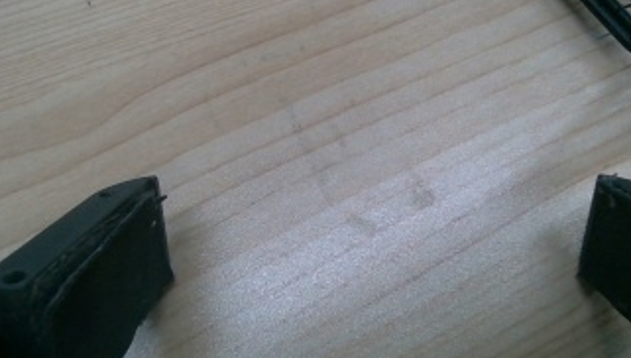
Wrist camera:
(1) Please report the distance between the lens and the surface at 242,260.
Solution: 9.8 centimeters
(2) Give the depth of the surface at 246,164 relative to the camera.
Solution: 10.7 centimeters
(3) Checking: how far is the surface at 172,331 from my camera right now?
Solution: 9.3 centimeters
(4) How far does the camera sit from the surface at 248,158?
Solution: 10.7 centimeters
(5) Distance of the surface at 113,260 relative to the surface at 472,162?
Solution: 8.2 centimeters
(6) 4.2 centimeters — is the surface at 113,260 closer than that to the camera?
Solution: no
